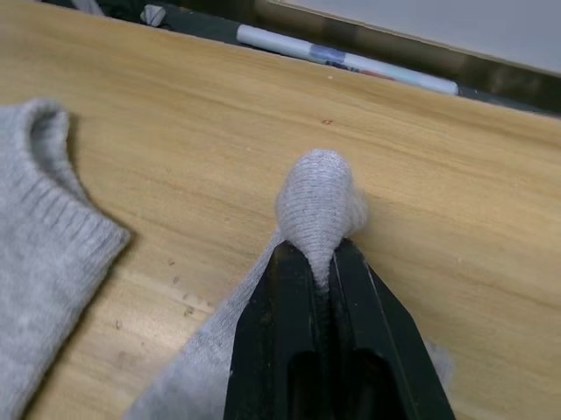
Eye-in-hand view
Q: Out of pixel (486, 397) and pixel (34, 42), which is closer in? Answer in JSON.
A: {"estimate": "pixel (486, 397)"}
Q: the depth at pixel (494, 187) (cm)? Answer in JSON.
A: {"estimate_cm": 11.5}
Q: How far into the scene is pixel (176, 388), counting from the camera (cm)? Answer in JSON.
A: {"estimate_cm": 9.1}
